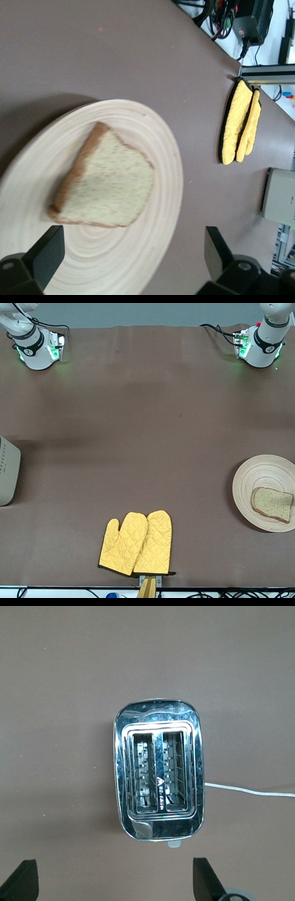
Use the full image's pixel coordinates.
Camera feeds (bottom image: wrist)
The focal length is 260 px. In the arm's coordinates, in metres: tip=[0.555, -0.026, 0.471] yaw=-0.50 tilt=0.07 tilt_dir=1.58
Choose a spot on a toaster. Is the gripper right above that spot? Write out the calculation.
Toaster: pixel (159, 770)
Where the gripper would land: (131, 792)
Offset right in the image ≈ 0.050 m
Offset up in the image ≈ 0.038 m
Image right, in the arm's axes = (cos(yaw), sin(yaw)) = (cos(-0.50), sin(-0.50)) = (0.878, -0.479)
Image up, in the arm's axes = (-sin(yaw), cos(yaw)) = (0.479, 0.878)
Move = offset right * image right + offset up * image up = 0.050 * (0.878, -0.479) + 0.038 * (0.479, 0.878) = (0.062, 0.009) m
New position = tip + move = (0.555, -0.026) + (0.062, 0.009) = (0.617, -0.017) m
Length of the move = sqrt(0.062^2 + 0.009^2) = 0.063 m
Lined up (within 0.02 m)? 0.063 >= 0.02, so no
